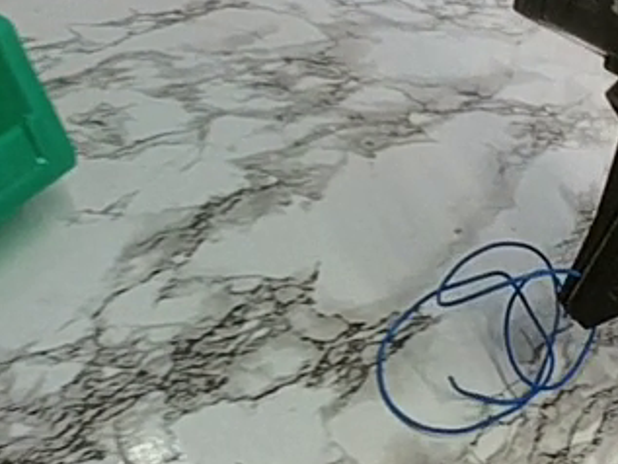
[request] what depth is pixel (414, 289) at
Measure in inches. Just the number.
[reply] 11.4
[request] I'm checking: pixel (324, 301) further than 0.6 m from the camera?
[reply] no
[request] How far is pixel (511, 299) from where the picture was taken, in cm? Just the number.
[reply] 29.8
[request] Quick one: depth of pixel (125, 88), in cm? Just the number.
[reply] 34.3
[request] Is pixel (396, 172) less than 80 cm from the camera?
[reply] yes
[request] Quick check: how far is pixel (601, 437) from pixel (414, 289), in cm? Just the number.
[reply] 10.7
